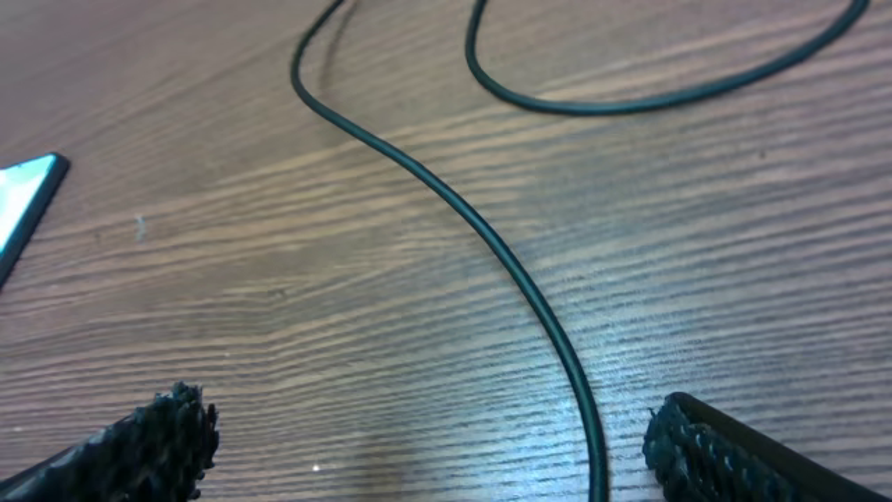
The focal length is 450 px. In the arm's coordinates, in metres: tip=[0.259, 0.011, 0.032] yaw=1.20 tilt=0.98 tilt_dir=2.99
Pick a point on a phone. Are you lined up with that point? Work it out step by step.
Phone: pixel (29, 179)
Where the gripper would land, going straight down: (488, 440)
Error right in the image ≈ -0.306 m
Error up in the image ≈ 0.169 m
Image right, in the arm's axes = (cos(yaw), sin(yaw)) = (cos(1.20), sin(1.20)) = (0.362, 0.932)
Image up, in the arm's axes = (-sin(yaw), cos(yaw)) = (-0.932, 0.362)
Move = error right × image right + error up × image up = -0.306 × (0.362, 0.932) + 0.169 × (-0.932, 0.362) = (-0.268, -0.224) m
Goal = tip + move = (0.259, 0.011) + (-0.268, -0.224) = (-0.009, -0.213) m
Length of the move = √((-0.268)² + (-0.224)²) = 0.349 m
Lined up (within 0.02 m)? 0.349 ≥ 0.02, so no
